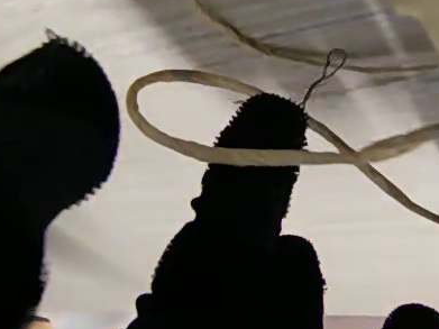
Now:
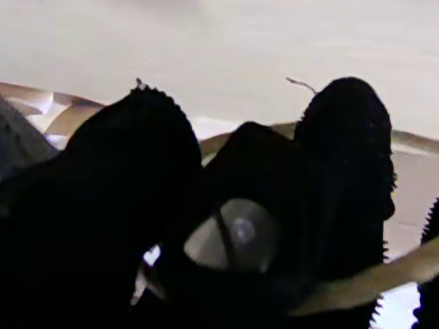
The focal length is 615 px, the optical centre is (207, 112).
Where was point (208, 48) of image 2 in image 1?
[124, 244]
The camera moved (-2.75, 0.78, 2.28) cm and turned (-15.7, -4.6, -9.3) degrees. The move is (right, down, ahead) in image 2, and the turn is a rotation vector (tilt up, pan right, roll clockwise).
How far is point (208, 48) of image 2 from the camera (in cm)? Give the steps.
Same point in image 1: (124, 244)
Lens distortion: small
Corrected for the turn = (124, 244) rotated by (15.7, 4.6, 9.3) degrees = (169, 63)
Parallax in x = 169 - 208 = -39 px
Pixels from centre = 169 - 207 = -38 px
Depth = (focal length * move right - pixels from centre * move ahead) / parallax = (615 * (-2.75) - (-38) * 2.28) / (-39) = (-1691.25 - (-86.64)) / (-39) = -1604.61 / (-39) = 41.1 cm
